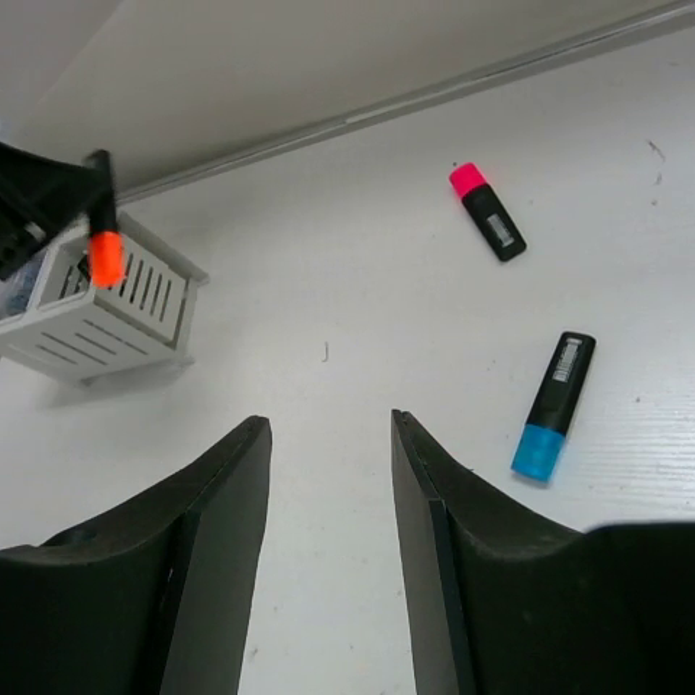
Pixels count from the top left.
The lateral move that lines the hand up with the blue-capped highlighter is 5.8 in to the right.
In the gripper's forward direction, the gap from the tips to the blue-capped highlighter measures 5.7 in.
